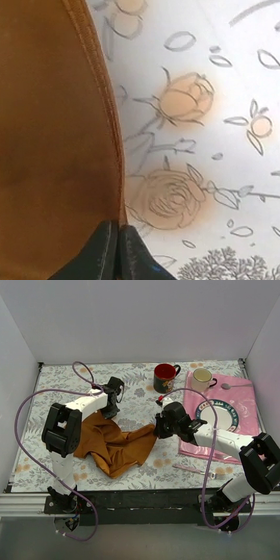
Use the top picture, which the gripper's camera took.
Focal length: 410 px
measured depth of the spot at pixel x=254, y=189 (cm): 15.9
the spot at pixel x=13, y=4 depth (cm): 13.5
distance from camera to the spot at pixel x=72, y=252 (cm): 15.8
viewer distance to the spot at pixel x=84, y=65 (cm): 14.1
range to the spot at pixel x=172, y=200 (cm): 15.9
